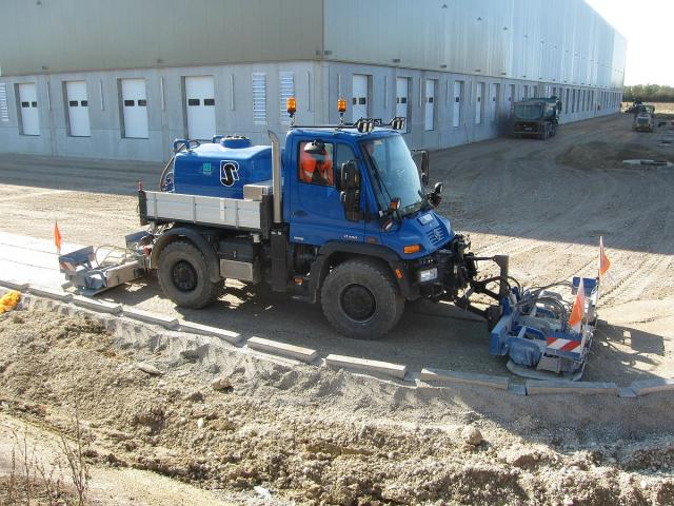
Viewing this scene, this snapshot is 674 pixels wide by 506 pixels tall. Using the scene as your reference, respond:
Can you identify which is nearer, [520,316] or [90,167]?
[520,316]

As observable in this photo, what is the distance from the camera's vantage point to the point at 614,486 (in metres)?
5.25

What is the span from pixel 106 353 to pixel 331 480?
3.77m

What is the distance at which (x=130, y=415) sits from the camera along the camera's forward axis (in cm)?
653

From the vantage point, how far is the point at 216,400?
6773mm

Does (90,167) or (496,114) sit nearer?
(90,167)

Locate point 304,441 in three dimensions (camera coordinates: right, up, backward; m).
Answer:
(-0.31, -1.83, -6.03)

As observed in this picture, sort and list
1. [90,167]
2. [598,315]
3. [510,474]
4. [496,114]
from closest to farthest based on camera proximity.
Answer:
[510,474]
[598,315]
[90,167]
[496,114]

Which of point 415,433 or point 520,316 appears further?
point 520,316

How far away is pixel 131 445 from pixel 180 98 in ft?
75.8

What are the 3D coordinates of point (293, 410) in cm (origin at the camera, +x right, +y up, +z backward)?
(-46, -166, -653)

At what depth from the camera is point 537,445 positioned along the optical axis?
5898mm

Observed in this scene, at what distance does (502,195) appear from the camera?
19.2 metres

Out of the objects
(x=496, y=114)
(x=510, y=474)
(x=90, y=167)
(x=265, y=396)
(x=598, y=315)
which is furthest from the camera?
(x=496, y=114)

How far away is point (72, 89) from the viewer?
102 feet

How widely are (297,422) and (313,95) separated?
61.1 feet

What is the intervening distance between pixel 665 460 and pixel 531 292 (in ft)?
9.88

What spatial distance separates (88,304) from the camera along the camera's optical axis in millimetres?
9008

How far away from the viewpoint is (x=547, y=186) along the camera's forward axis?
2080 cm

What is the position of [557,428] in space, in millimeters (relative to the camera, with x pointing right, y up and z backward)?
(2201, -1749, -6168)

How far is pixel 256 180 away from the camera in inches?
338

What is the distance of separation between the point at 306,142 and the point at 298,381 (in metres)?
2.94

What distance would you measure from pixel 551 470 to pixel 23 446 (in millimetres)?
4780
